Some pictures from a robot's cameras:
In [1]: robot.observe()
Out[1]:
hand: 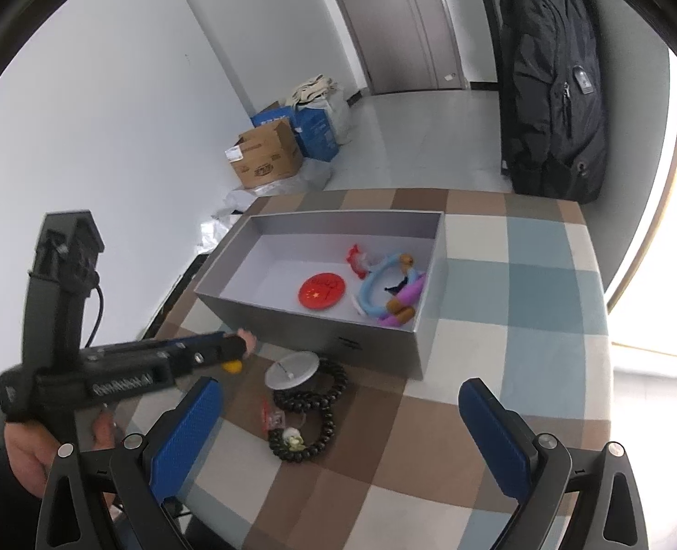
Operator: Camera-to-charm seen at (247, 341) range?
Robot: Looks like 19 centimeters.
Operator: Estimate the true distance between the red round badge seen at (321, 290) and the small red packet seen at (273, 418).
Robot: Close to 12 centimeters.
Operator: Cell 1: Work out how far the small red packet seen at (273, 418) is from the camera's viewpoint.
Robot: About 16 centimeters from the camera.
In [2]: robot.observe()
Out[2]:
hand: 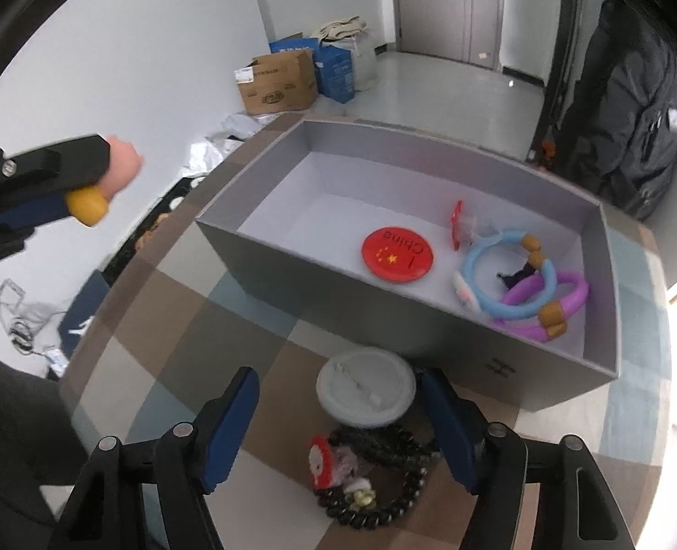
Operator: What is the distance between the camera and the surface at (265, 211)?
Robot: That's 16 centimeters.
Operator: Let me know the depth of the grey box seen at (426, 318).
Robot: Approximately 9 centimeters.
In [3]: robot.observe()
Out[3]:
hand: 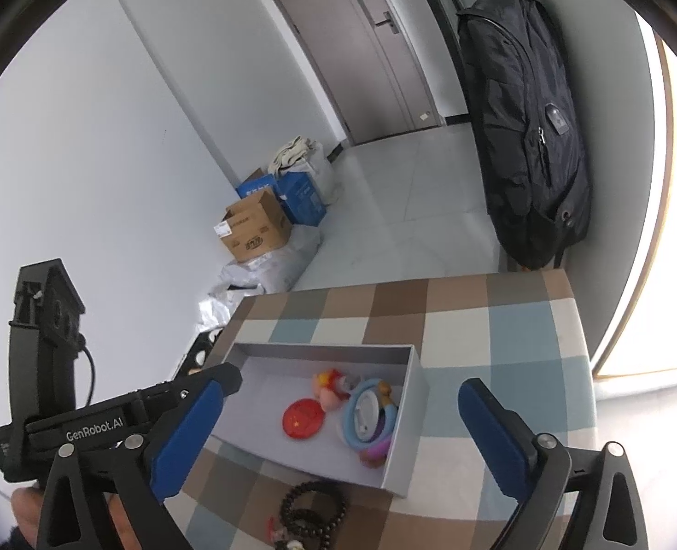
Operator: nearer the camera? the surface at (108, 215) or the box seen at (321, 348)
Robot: That would be the box seen at (321, 348).
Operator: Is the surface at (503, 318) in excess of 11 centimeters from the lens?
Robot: yep
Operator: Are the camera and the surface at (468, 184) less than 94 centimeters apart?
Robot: nope
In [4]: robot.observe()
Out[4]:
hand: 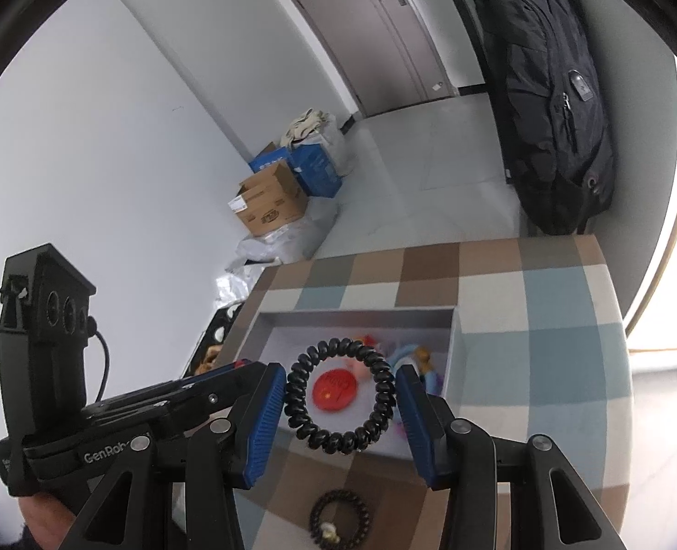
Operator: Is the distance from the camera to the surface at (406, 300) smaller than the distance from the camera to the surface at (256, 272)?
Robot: yep
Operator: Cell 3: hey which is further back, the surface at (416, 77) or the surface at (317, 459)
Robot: The surface at (416, 77) is further away.
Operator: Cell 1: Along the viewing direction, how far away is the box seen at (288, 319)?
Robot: It's roughly 17 centimeters from the lens.
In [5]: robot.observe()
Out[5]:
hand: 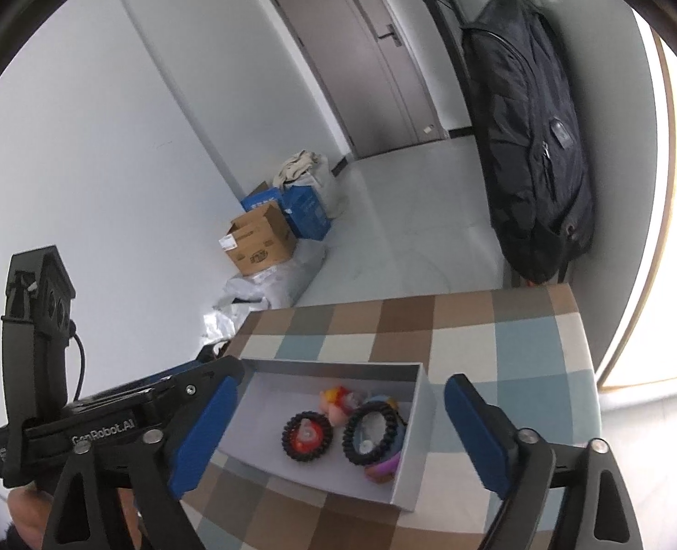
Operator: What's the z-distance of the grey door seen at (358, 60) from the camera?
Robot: 183 centimeters from the camera.
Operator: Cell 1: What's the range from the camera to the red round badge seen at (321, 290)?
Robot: The red round badge seen at (321, 290) sits about 25 centimeters away.
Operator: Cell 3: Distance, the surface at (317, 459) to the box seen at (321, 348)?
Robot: Close to 10 centimeters.
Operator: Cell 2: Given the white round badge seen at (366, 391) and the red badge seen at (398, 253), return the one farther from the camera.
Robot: The red badge, it's more distant.
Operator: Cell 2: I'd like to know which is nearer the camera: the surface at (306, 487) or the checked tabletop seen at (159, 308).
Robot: The surface at (306, 487) is closest.
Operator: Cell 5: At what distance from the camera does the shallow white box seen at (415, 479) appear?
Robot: I'd estimate 15 centimeters.
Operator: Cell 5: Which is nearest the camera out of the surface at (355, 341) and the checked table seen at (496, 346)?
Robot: Going with the checked table seen at (496, 346).
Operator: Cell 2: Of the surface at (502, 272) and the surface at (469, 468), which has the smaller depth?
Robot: I'd say the surface at (469, 468).
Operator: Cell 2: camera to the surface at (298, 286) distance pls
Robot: Roughly 12 centimeters.
